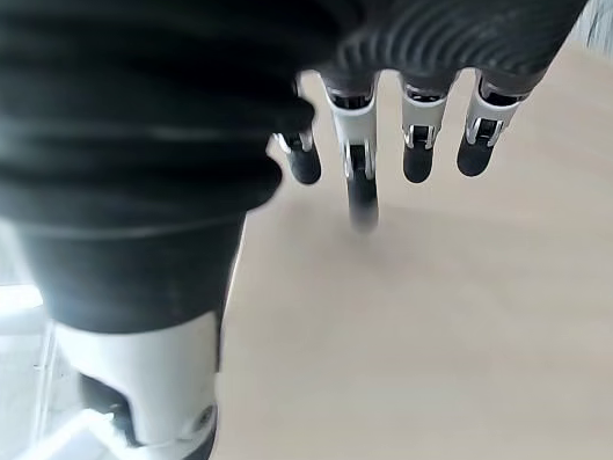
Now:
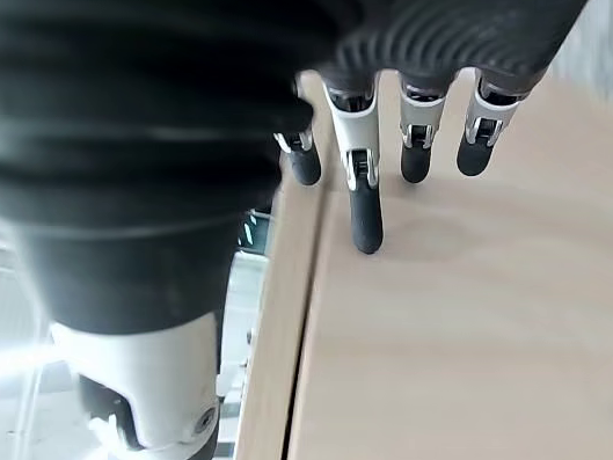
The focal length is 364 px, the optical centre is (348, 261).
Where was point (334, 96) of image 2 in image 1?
on the gripper
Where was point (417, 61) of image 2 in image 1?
on the gripper
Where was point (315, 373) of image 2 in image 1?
hidden
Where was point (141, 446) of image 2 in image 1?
on the gripper
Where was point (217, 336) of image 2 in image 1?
on the gripper
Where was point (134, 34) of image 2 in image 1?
on the gripper
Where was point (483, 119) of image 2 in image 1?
on the gripper
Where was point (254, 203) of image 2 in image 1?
on the gripper
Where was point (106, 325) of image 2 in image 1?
on the gripper
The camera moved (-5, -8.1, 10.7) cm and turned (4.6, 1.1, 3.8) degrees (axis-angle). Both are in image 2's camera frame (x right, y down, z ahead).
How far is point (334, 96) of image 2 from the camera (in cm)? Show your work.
In image 1: it moves with the camera, so can't triangulate
Estimated depth ≈ 10.6 cm
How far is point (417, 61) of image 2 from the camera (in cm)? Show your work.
In image 1: it moves with the camera, so can't triangulate
Estimated depth ≈ 7.0 cm
